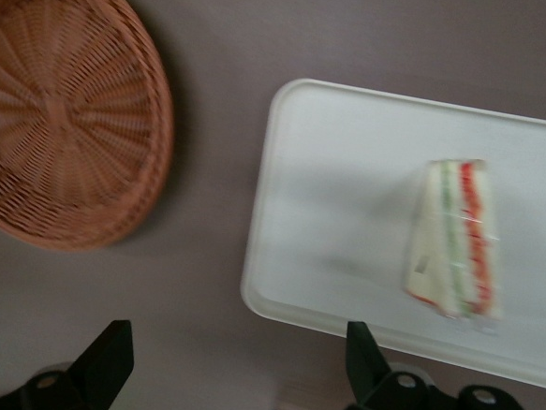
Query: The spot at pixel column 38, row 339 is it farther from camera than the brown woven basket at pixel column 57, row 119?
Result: yes
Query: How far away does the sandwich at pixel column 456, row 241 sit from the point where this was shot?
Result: The z-distance from the camera to the sandwich at pixel column 456, row 241 is 32.8 centimeters.
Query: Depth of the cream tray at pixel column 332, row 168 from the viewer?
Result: Seen from the camera, the cream tray at pixel column 332, row 168 lies at a depth of 37.0 centimeters.
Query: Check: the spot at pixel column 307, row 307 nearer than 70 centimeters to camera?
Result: yes
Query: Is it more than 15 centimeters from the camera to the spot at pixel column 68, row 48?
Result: yes
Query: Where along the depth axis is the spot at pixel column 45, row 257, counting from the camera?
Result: The estimated depth of the spot at pixel column 45, row 257 from the camera is 46.8 centimeters.
